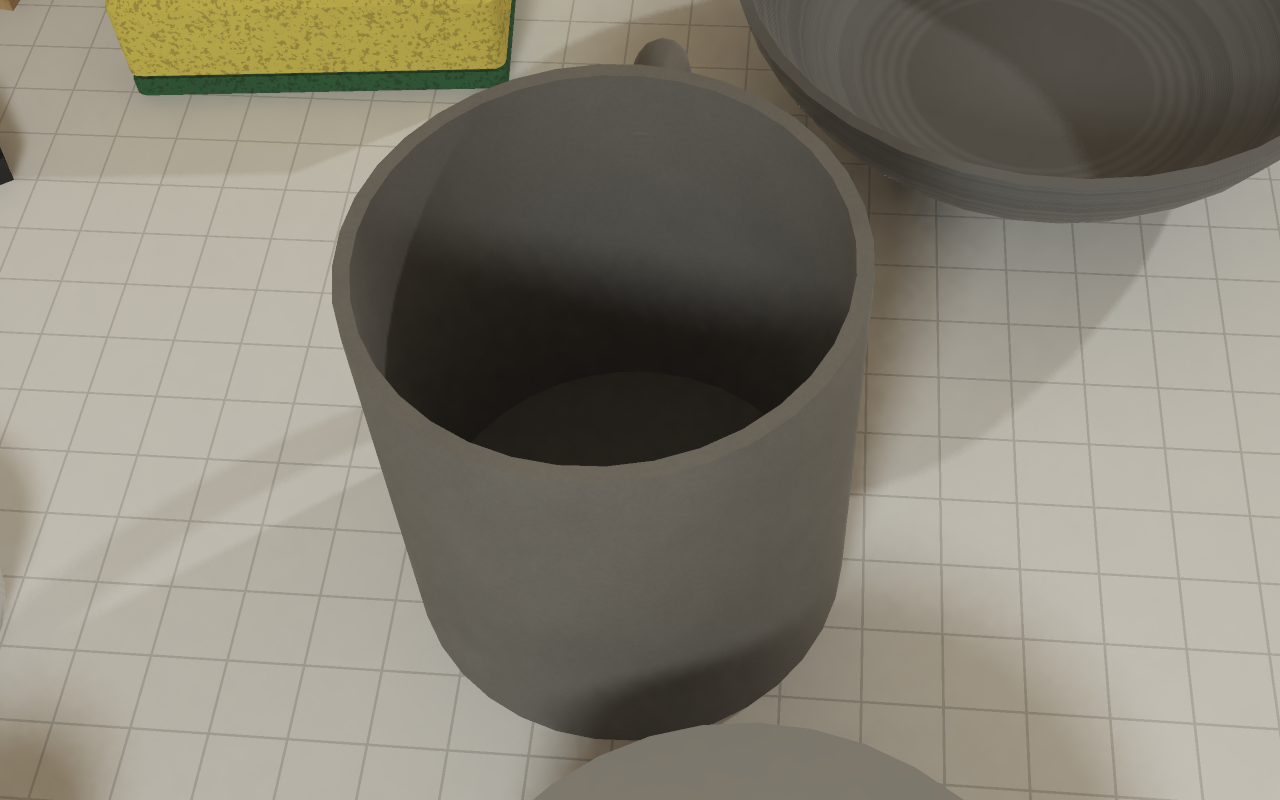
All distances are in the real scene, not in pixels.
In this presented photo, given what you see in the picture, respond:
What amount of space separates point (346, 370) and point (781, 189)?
0.13 meters

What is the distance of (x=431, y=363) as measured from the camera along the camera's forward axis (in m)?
0.34

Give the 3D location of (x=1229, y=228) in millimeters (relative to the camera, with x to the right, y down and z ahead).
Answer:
(143, -42, 402)

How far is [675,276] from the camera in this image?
1.144 ft

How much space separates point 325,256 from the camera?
409mm

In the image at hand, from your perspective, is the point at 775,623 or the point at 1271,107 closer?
the point at 775,623

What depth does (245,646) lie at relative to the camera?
347 millimetres

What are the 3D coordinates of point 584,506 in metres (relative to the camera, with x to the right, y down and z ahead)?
(-0.009, 0.017, 0.259)

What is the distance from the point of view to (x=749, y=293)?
34.1 centimetres

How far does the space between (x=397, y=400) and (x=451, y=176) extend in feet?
0.20

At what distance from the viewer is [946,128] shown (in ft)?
1.38

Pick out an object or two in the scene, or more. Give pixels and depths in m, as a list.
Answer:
- mug (612, 344): 0.371 m

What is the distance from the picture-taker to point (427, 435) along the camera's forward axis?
0.26 metres

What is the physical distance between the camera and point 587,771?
27.7 cm

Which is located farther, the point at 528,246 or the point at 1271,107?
the point at 1271,107

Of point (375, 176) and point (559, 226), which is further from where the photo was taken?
point (559, 226)

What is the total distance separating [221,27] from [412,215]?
5.80 inches

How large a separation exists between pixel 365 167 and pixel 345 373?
6.6cm
